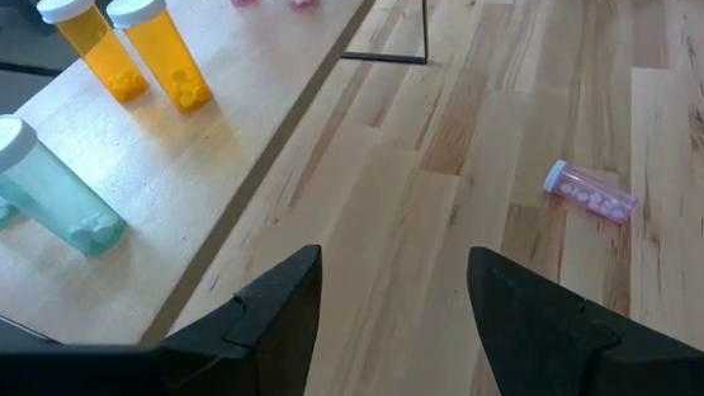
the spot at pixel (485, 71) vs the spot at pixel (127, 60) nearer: the spot at pixel (127, 60)
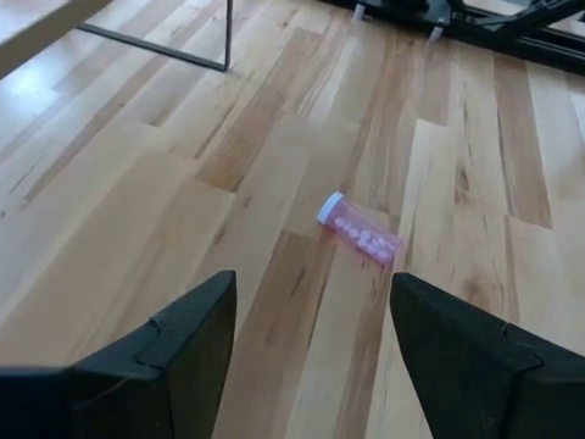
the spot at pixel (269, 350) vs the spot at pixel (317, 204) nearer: the spot at pixel (269, 350)
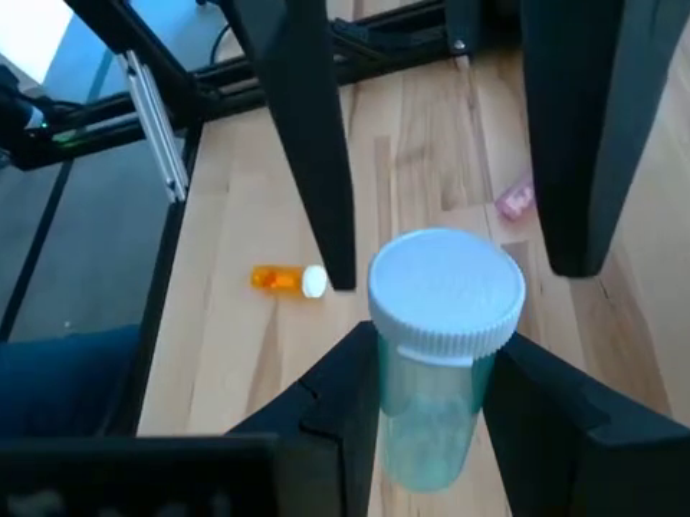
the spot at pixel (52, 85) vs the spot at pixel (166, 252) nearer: the spot at pixel (166, 252)
